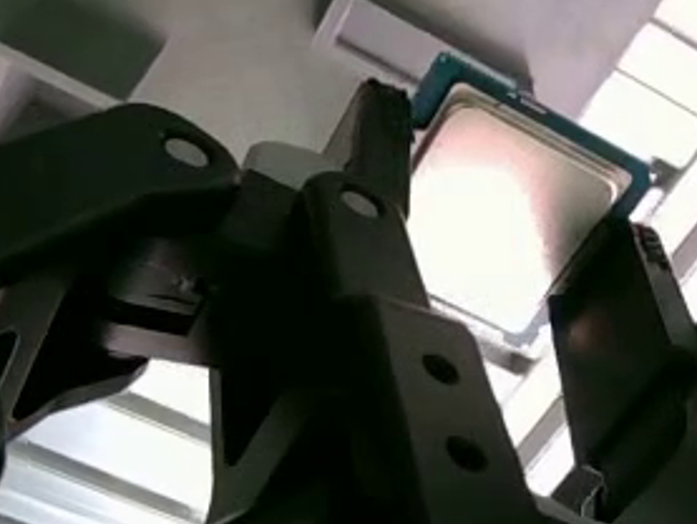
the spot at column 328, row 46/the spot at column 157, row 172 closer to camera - The spot at column 157, row 172
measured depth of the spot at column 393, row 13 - 26.0cm
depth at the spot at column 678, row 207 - 29.3cm
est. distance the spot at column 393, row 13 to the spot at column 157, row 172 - 16.7cm
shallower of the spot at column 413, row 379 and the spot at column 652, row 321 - The spot at column 413, row 379
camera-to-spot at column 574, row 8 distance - 25.6cm
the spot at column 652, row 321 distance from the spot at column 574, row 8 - 14.7cm
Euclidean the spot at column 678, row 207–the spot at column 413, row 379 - 22.9cm
